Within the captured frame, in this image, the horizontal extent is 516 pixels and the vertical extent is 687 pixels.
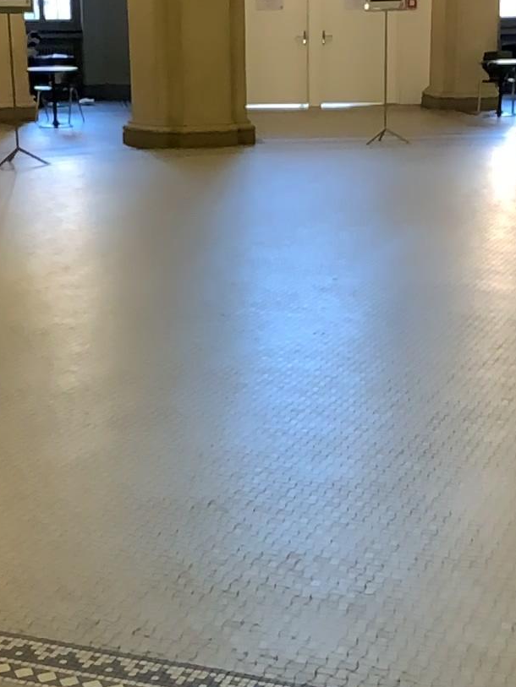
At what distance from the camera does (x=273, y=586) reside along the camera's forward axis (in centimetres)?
365

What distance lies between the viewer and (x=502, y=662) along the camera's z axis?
127 inches

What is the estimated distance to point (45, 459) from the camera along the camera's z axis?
4.64 metres

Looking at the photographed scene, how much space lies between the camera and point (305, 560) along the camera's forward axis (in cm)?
381

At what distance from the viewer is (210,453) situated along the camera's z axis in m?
4.68

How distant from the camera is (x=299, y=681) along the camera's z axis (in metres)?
3.15
